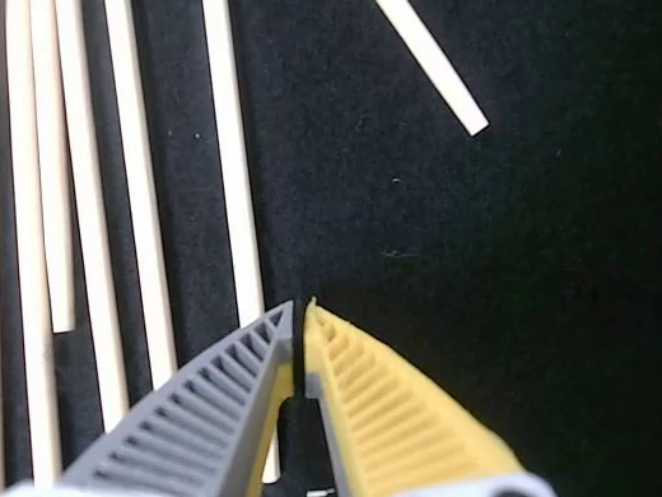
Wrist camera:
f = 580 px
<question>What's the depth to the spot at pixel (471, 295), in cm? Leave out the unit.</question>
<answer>13.9</answer>
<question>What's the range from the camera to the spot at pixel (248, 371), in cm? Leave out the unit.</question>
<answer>10.9</answer>
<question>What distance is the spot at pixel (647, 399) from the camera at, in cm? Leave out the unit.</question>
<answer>13.6</answer>
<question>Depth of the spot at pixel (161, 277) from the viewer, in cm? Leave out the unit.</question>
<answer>14.5</answer>
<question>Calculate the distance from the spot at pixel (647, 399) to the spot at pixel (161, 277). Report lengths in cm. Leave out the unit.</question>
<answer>11.9</answer>
